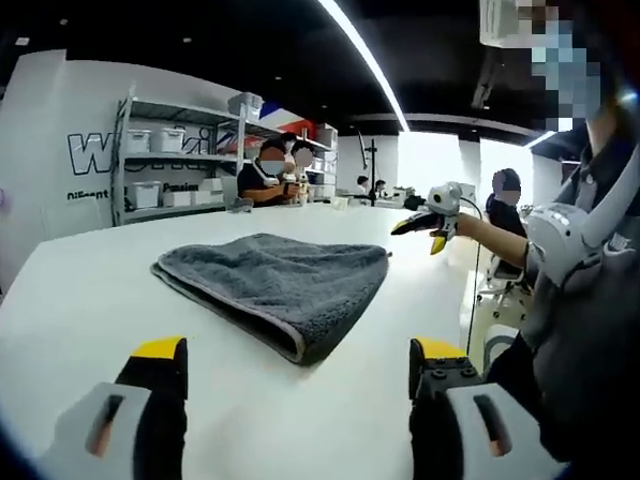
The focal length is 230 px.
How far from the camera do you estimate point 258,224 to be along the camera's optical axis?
90.8 centimetres

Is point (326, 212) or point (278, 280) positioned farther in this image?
point (326, 212)

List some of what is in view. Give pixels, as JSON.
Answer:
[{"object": "white tabletop", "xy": [77, 300]}]

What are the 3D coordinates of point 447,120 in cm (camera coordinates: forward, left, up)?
(470.6, -344.3, 315.3)

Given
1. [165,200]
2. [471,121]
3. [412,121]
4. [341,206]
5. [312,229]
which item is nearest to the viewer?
[312,229]

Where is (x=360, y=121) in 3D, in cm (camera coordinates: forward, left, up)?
(610.9, -126.7, 357.0)

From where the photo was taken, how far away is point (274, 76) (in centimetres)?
315.4

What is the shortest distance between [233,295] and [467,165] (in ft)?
23.96

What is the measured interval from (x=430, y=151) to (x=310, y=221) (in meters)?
6.51

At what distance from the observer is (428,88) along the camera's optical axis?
3.48 metres

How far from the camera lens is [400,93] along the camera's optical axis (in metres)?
4.00

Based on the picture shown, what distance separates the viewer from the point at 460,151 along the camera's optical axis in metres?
5.50

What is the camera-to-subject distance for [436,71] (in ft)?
9.01

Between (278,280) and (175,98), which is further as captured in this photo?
(175,98)

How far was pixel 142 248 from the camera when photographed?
0.48 metres

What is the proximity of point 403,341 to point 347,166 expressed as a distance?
23.276ft

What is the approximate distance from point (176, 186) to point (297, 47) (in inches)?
104.40

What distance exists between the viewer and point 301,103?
4.57 meters
